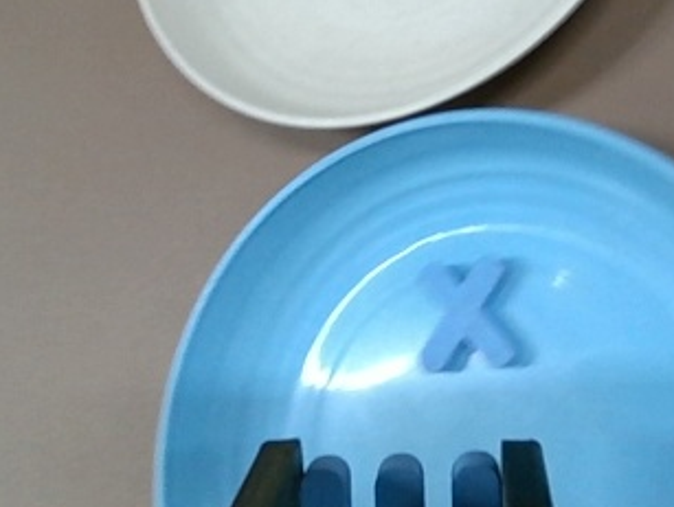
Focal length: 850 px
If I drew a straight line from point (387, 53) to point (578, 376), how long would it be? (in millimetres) 117
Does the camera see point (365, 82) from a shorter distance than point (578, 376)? No.
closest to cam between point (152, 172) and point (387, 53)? point (387, 53)
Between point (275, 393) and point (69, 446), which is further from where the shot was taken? point (69, 446)
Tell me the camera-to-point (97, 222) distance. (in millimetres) 337
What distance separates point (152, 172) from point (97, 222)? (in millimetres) 31
